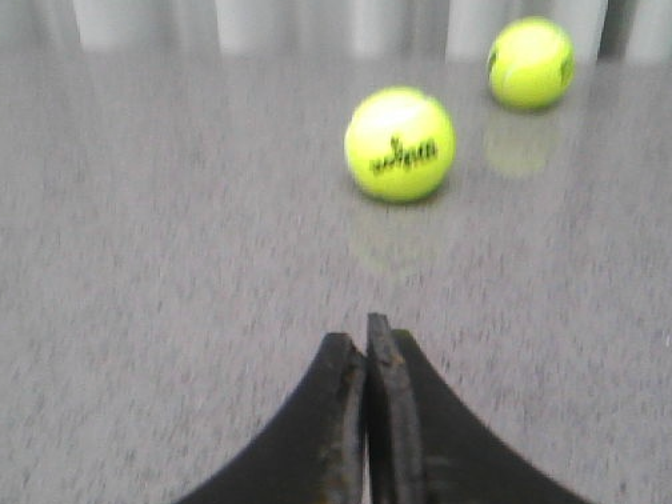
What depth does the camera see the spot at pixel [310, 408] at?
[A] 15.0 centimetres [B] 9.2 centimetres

[B] 9.2 centimetres

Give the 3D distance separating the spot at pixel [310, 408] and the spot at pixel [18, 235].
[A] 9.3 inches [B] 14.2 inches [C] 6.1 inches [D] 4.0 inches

[B] 14.2 inches

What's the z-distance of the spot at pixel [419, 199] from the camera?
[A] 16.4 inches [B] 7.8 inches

[A] 16.4 inches

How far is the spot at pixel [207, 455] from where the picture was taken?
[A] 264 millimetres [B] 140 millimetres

[A] 264 millimetres

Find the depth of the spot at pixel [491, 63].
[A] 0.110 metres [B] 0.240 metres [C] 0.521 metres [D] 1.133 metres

[C] 0.521 metres

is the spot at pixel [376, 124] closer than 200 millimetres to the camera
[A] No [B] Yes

[A] No

